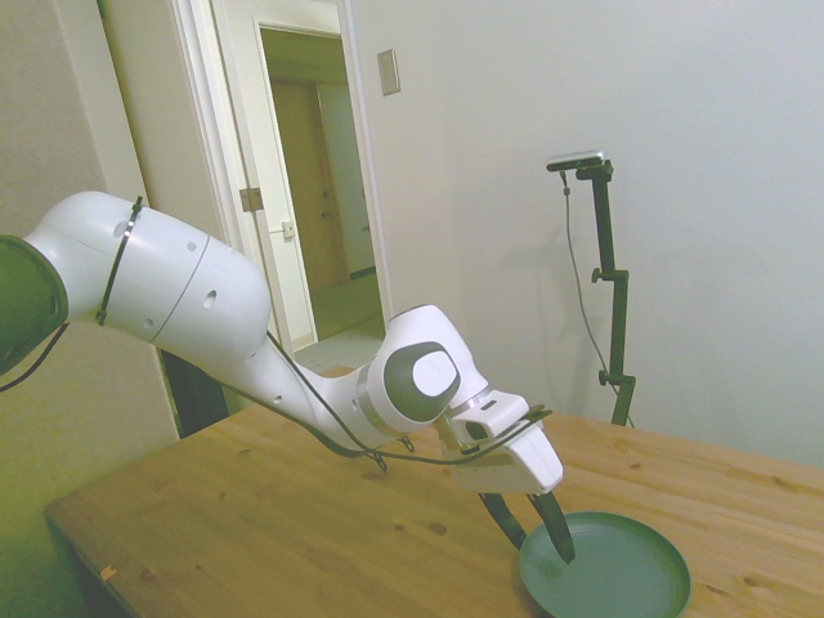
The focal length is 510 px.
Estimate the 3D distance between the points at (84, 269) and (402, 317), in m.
0.334
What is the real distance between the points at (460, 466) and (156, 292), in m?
0.448
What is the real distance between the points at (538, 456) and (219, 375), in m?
0.345
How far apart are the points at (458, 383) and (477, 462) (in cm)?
13.4
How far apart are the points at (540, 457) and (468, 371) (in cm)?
13.0
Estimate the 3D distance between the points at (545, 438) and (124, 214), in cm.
46.6
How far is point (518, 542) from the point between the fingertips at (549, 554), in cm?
4.5
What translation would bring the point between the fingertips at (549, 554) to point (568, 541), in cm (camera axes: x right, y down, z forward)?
1.1, -3.5, -4.1
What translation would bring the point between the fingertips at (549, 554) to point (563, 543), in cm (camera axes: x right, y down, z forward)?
0.4, -3.4, -4.5
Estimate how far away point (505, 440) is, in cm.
55.6
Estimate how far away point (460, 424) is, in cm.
59.5
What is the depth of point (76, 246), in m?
0.379
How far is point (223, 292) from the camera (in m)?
0.424
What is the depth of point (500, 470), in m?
0.603
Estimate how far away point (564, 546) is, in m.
0.585
